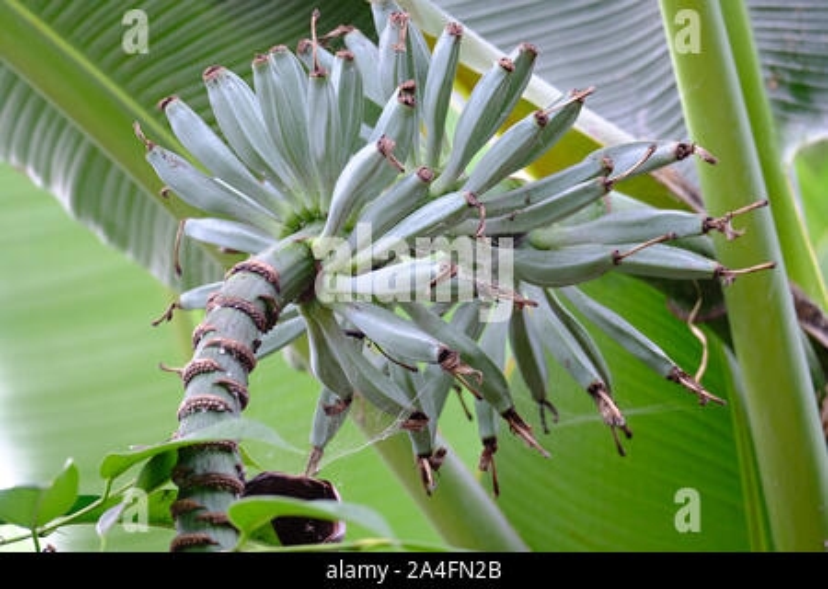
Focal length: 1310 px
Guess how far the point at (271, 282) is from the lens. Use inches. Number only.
24.2

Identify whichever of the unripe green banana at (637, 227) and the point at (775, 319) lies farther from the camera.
point at (775, 319)

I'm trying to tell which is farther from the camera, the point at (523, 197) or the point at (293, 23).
point at (293, 23)

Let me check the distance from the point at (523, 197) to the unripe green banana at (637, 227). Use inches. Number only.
2.5

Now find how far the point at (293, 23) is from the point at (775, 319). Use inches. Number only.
15.6

